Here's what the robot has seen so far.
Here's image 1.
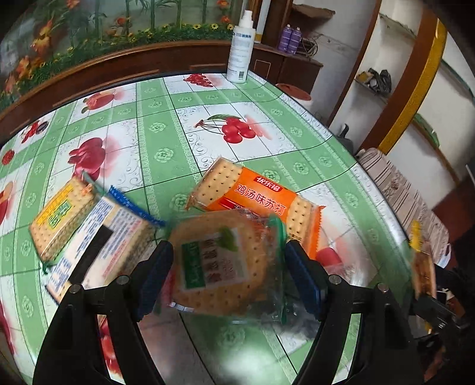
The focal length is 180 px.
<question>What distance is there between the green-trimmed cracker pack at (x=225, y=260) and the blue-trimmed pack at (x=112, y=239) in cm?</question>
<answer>8.5</answer>
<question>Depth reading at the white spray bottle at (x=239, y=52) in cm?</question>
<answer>28.9</answer>
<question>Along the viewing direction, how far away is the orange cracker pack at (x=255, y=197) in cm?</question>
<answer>15.7</answer>
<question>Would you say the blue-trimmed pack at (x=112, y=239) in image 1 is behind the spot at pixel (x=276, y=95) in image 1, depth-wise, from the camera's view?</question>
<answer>No</answer>
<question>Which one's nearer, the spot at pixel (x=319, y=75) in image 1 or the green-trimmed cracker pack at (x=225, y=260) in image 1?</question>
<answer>green-trimmed cracker pack at (x=225, y=260) in image 1</answer>
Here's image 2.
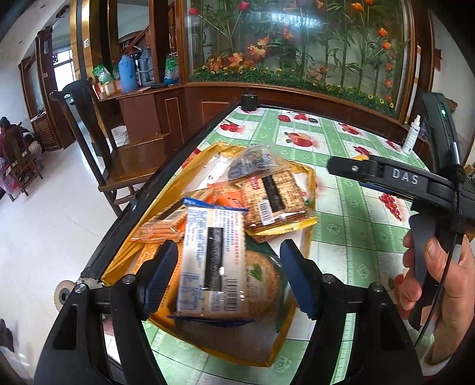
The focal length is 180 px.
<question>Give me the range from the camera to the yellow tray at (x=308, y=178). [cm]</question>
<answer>28.0</answer>
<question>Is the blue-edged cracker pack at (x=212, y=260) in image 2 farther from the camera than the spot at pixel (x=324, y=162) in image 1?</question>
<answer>No</answer>
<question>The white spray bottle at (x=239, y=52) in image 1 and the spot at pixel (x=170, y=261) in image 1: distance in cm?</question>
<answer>38.1</answer>
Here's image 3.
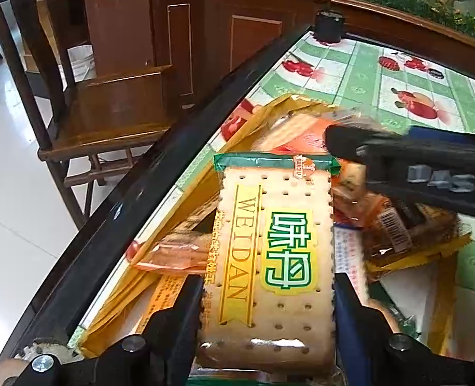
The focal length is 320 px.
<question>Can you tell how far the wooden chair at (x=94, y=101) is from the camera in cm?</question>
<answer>90.0</answer>
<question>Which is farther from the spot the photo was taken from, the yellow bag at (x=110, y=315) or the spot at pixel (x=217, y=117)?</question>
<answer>spot at pixel (x=217, y=117)</answer>
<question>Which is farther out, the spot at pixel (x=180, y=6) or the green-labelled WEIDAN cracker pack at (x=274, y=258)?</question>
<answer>spot at pixel (x=180, y=6)</answer>
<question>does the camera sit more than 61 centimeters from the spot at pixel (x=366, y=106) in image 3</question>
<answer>No</answer>
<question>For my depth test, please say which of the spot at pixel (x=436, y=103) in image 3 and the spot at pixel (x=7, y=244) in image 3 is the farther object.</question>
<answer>spot at pixel (x=7, y=244) in image 3</answer>
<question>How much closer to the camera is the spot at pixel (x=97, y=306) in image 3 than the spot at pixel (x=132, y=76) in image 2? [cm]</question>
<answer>97.3</answer>
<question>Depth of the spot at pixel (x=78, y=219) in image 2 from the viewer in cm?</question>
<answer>115.7</answer>
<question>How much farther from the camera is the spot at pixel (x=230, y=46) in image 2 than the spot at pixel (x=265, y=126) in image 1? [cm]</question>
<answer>72.7</answer>
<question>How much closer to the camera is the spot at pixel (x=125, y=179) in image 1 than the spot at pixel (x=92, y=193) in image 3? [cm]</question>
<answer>93.3</answer>
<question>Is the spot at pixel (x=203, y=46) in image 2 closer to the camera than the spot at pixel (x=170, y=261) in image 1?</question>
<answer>No</answer>
